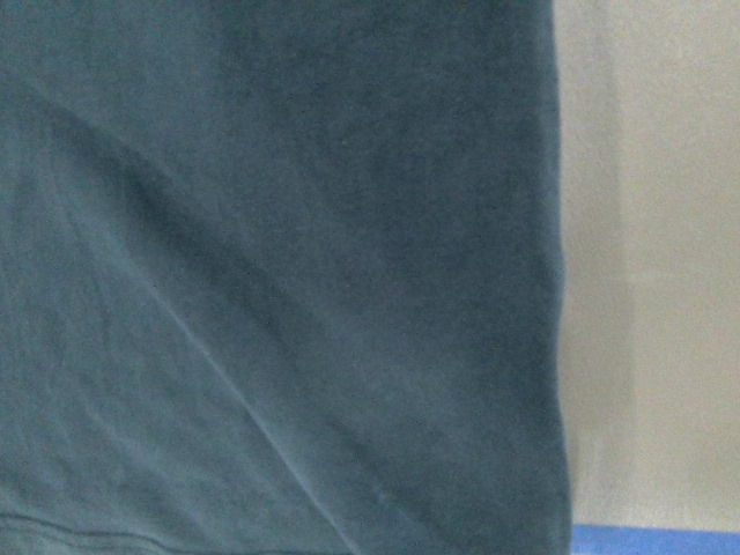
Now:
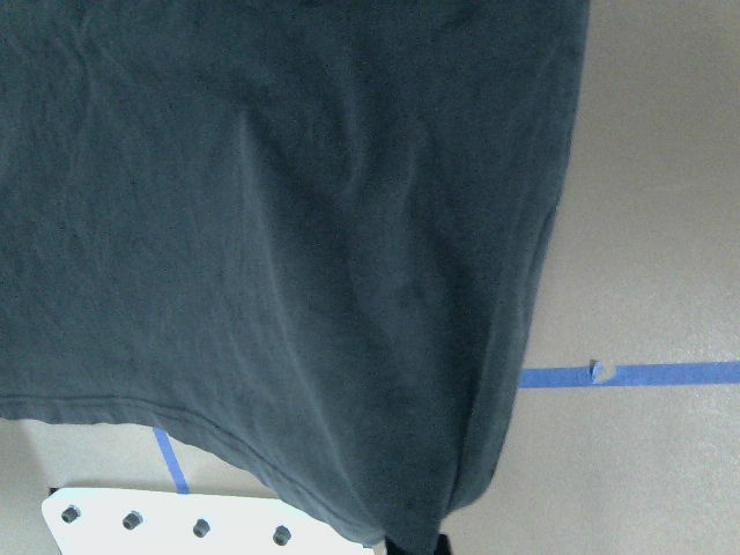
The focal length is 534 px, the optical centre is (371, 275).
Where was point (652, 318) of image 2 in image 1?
[607, 461]
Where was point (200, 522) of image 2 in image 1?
out of view
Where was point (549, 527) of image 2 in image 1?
out of view
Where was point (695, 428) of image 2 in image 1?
out of view
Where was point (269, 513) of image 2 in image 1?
out of view
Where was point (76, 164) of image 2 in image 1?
out of view
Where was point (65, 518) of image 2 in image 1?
out of view
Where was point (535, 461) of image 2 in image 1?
out of view
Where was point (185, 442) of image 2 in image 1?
out of view
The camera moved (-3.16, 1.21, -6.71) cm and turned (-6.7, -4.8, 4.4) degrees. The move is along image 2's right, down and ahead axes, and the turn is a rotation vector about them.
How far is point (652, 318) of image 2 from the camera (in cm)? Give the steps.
Same point in image 1: (607, 461)
Lens distortion: small
Without the rotation = (607, 461) rotated by (6.7, 4.8, -4.4) degrees = (666, 379)
Shift in y = 379 - 318 = 61 px
Pixels from centre = 379 - 275 = 104 px
Depth = (focal length * move down - pixels from centre * move ahead) / shift = (534 * 1.21 - 104 * (-6.71)) / 61 = (646.14 - (-697.84)) / 61 = 1343.98 / 61 = 22.0 cm
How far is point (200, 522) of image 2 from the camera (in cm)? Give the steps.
Same point in image 1: out of view, so can't triangulate
Depth by eye ~ 33.9 cm
